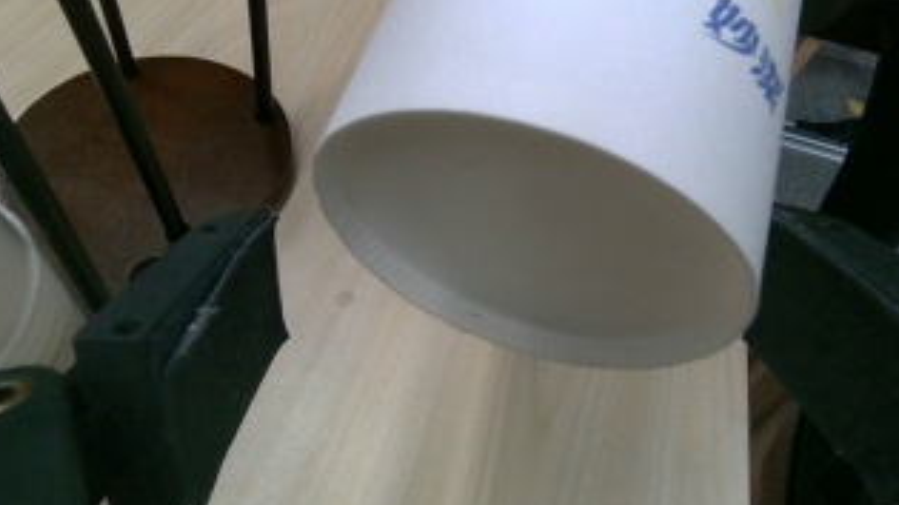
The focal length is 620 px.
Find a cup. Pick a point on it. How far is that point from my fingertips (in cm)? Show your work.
Where the fingertips would meet: pixel (510, 235), depth ≈ 11.2 cm
Cup: pixel (549, 152), depth ≈ 5.8 cm
Ahead = object depth − fingertip depth = 5.8 − 11.2 = -5.4 cm
Right of the fingertips ≈ -0.1 cm
Down from the fingertips ≈ -1.1 cm
Distance = √(ahead² + right² + down²) = √((-5.4)² + (-0.1)² + (-1.1)²) = 5.5 cm
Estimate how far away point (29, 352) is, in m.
0.151
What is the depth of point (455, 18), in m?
0.064
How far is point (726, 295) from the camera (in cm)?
6.7
